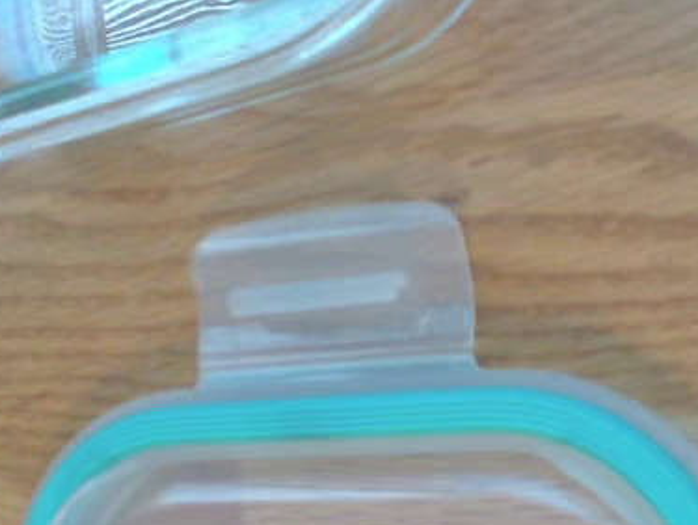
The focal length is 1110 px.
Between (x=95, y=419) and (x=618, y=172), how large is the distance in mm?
103

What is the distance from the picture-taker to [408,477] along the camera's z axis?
0.579ft

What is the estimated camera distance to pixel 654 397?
162 millimetres

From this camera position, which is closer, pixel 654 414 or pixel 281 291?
pixel 654 414

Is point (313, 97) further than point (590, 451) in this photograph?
Yes

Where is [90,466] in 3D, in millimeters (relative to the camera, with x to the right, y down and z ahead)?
(-45, 35, 194)

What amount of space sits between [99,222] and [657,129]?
101mm

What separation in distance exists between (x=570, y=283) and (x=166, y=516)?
81 millimetres

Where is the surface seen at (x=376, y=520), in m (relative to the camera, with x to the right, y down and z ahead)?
(0.004, 0.041, 0.178)

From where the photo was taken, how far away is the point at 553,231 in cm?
17.0

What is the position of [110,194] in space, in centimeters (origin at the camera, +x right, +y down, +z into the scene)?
(-4.4, -1.3, 20.6)

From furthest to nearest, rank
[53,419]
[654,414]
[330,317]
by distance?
[53,419]
[330,317]
[654,414]

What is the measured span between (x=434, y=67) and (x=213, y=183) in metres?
0.04

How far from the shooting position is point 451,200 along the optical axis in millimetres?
177

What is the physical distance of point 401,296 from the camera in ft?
0.59

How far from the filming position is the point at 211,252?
7.70 inches

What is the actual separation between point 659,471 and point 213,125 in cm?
9.5

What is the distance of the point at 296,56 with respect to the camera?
0.14 meters

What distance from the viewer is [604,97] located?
16.8cm

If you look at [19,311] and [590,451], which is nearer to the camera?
[590,451]

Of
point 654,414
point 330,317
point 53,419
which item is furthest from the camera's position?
point 53,419

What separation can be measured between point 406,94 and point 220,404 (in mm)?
60

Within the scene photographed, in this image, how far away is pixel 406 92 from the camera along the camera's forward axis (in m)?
0.18
